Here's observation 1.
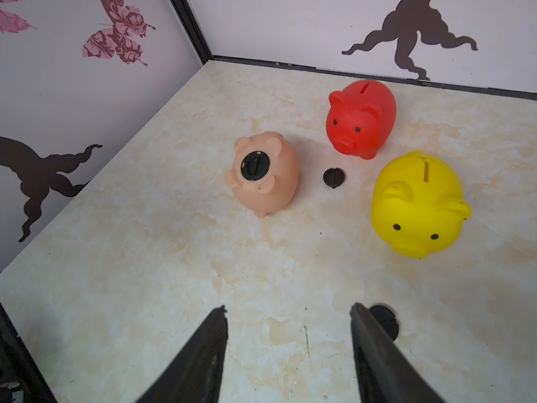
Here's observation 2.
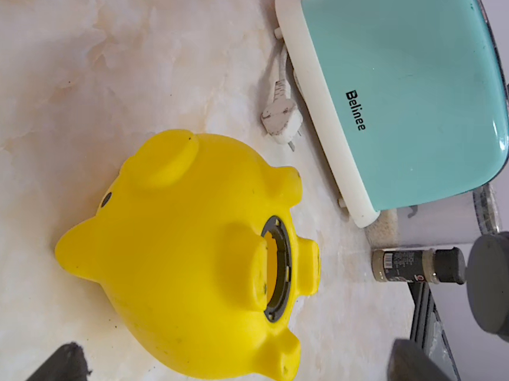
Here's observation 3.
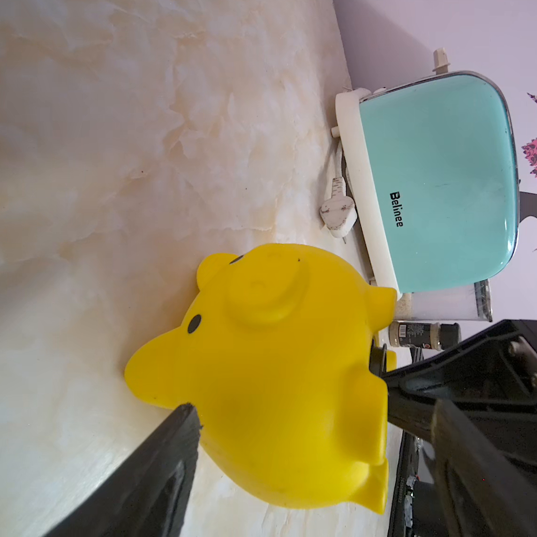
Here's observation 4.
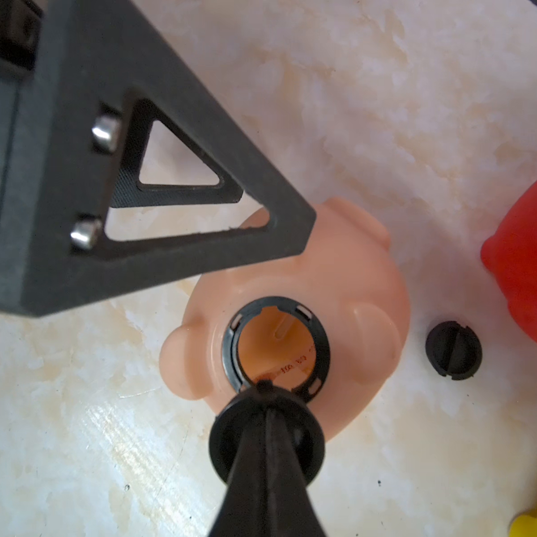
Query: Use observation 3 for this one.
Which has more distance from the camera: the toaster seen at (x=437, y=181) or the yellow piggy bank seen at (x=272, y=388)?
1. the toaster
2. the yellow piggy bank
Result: 1
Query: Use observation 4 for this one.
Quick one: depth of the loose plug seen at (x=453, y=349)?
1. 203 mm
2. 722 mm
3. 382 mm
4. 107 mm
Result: 1
